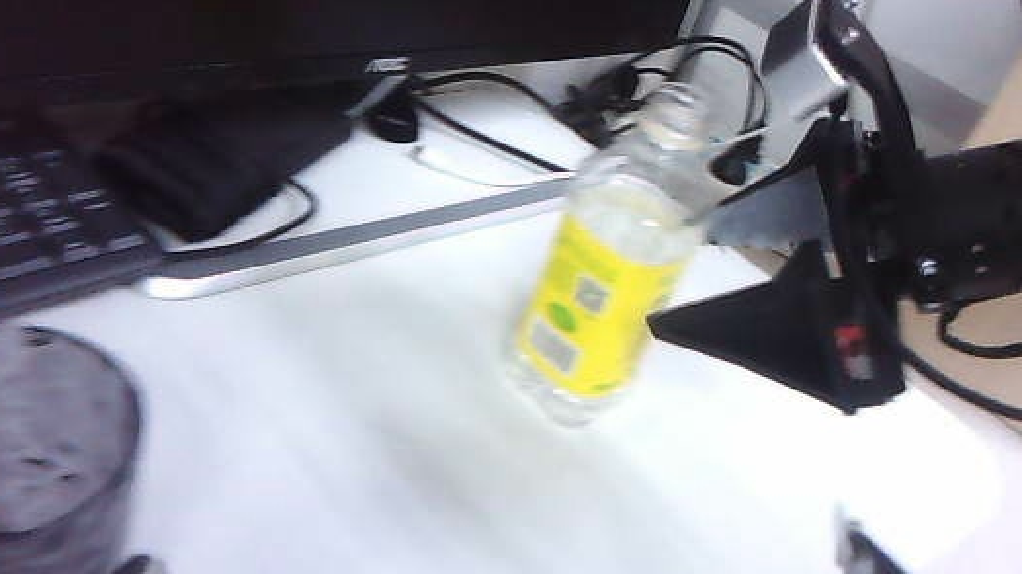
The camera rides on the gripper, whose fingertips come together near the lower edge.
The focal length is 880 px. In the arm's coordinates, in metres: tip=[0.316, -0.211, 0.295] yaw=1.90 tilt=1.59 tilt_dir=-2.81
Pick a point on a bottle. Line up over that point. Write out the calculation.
Bottle: at (598, 284)
Spot straight below the gripper: below the picture
Gap right in the picture ≈ 0.046 m
Gap up in the picture ≈ 0.244 m
Picture right, in the arm's axes = (cos(yaw), sin(yaw)) = (cos(1.90), sin(1.90)) = (-0.323, 0.946)
Picture up, in the arm's axes = (-sin(yaw), cos(yaw)) = (-0.946, -0.323)
Move = gap right * picture right + gap up * picture up = 0.046 * (-0.323, 0.946) + 0.244 * (-0.946, -0.323) = (-0.246, -0.035) m
Target = tip + move = (0.316, -0.211) + (-0.246, -0.035) = (0.070, -0.246) m
Distance to move = sqrt((-0.246)^2 + (-0.035)^2) = 0.248 m
Lined up already (within 0.02 m)? 0.248 >= 0.02, so no
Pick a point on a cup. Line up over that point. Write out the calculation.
Cup: at (22, 479)
Spot straight below the gripper: below the picture
Gap right in the picture ≈ -0.131 m
Gap up in the picture ≈ 0.149 m
Picture right, in the arm's axes = (cos(yaw), sin(yaw)) = (cos(1.90), sin(1.90)) = (-0.323, 0.946)
Picture up, in the arm's axes = (-sin(yaw), cos(yaw)) = (-0.946, -0.323)
Move = gap right * picture right + gap up * picture up = -0.131 * (-0.323, 0.946) + 0.149 * (-0.946, -0.323) = (-0.099, -0.172) m
Target = tip + move = (0.316, -0.211) + (-0.099, -0.172) = (0.217, -0.383) m
Distance to move = sqrt((-0.099)^2 + (-0.172)^2) = 0.198 m
Lined up already (within 0.02 m)? 0.198 >= 0.02, so no
